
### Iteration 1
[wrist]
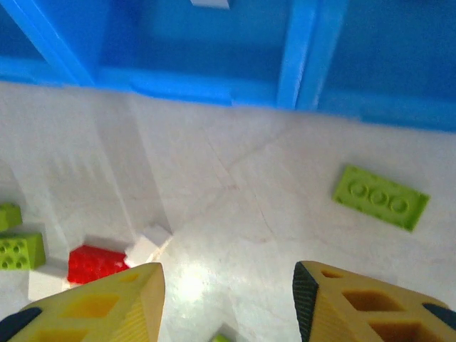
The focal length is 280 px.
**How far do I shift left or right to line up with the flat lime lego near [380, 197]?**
right 120 mm


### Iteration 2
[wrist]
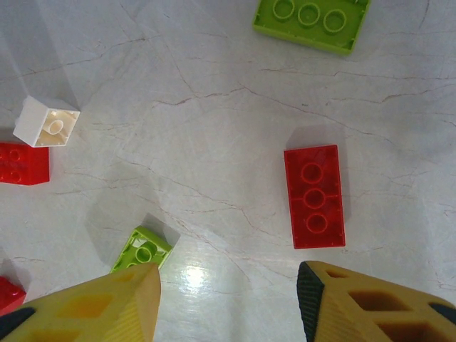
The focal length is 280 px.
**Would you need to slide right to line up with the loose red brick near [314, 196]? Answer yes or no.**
yes

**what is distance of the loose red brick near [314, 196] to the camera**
176 mm


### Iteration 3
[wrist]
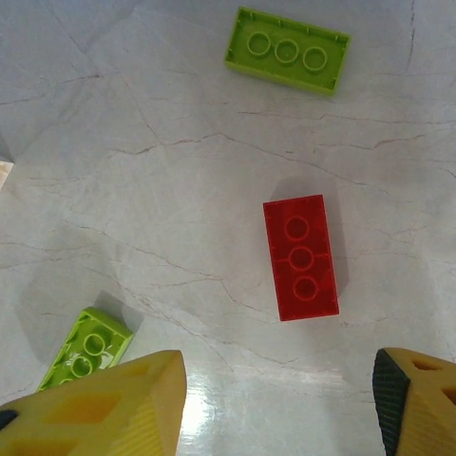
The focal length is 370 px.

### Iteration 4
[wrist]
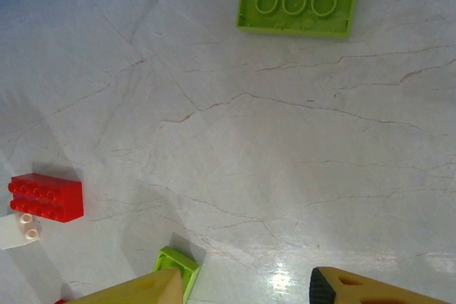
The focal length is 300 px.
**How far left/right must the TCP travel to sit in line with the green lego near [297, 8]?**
right 29 mm

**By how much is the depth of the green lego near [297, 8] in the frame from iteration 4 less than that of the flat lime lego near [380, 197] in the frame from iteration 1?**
53 mm


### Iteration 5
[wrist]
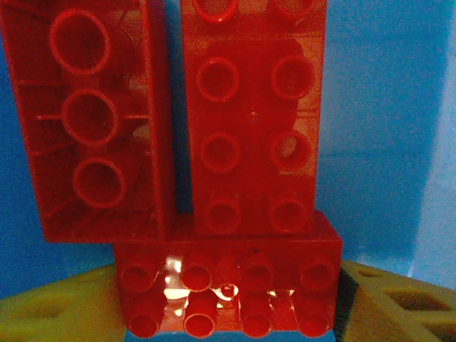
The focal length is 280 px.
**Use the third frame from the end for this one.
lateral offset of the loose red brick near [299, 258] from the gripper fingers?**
right 12 mm

